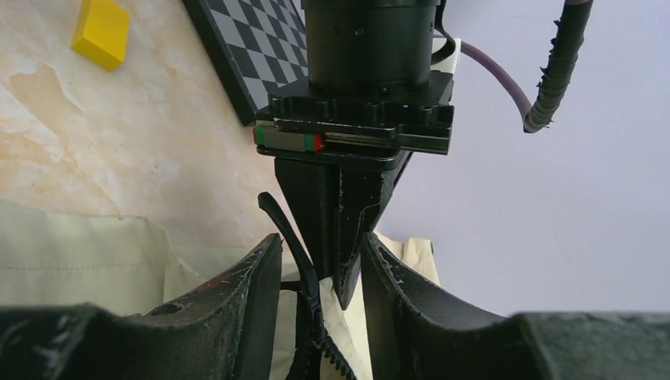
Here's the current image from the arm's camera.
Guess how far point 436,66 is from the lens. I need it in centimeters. 20.5 centimeters.
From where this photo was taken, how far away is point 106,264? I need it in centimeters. 16.8 centimeters.
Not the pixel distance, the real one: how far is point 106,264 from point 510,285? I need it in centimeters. 53.8 centimeters.
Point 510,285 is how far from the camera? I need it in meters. 0.535 meters.
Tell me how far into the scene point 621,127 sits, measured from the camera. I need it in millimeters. 482 millimeters.
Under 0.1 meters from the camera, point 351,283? No.
